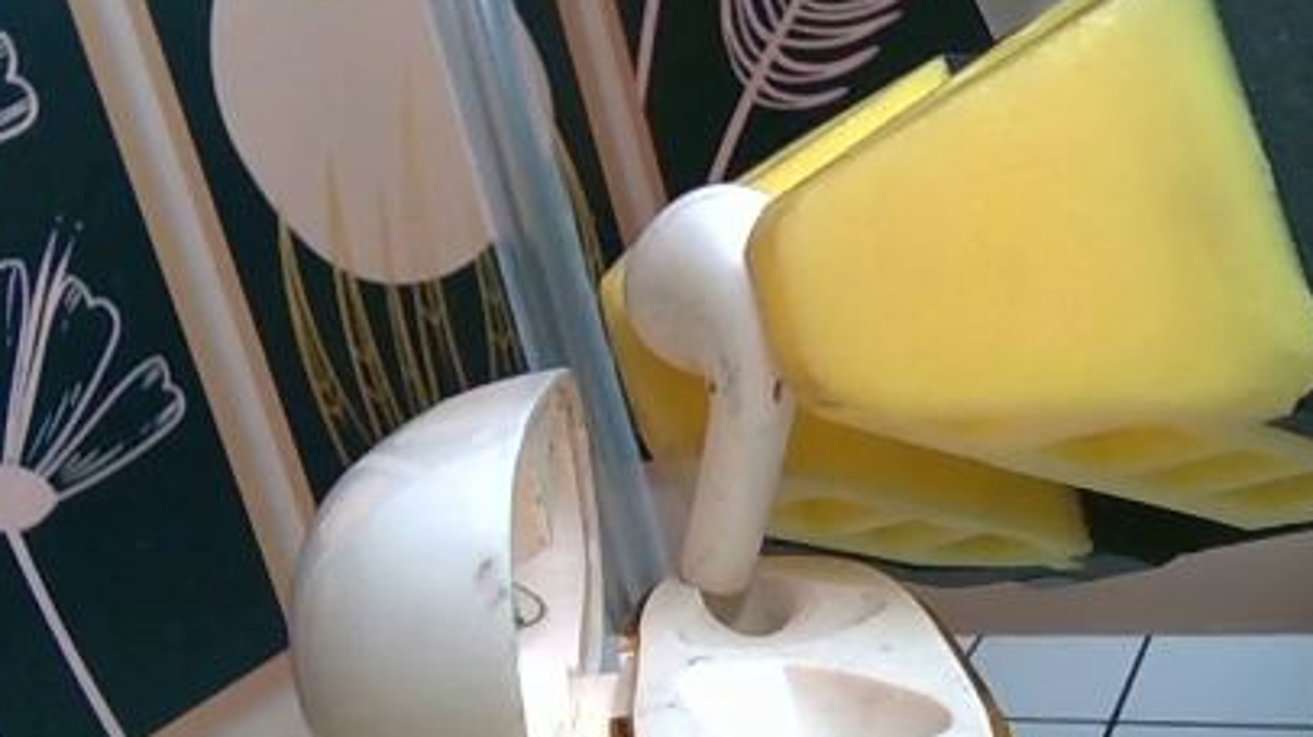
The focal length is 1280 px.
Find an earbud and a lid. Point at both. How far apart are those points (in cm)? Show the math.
Earbud: at (693, 308), depth: about 9.3 cm
Lid: at (447, 576), depth: about 6.6 cm
Gap in the image plane: about 1.9 cm
Depth gap = 9.3 - 6.6 = 2.7 cm
Distance = sqrt(gap in the image plane^2 + depth gap^2) = sqrt(1.9^2 + 2.7^2) = 3.3 cm
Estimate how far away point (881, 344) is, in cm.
8.8
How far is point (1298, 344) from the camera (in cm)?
8.9
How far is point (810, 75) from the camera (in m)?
0.781
